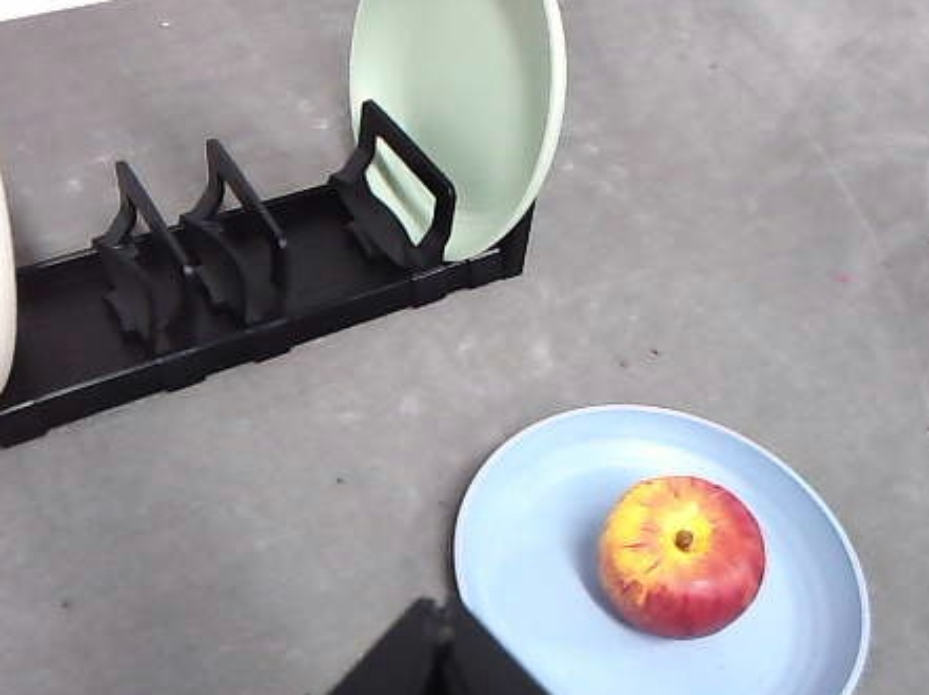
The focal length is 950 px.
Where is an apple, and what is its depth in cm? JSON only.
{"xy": [681, 540], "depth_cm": 43.3}
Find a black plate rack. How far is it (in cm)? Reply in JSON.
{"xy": [156, 308], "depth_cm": 54.0}
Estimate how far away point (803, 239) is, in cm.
66.1
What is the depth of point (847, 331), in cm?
60.6
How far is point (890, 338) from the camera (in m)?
0.606
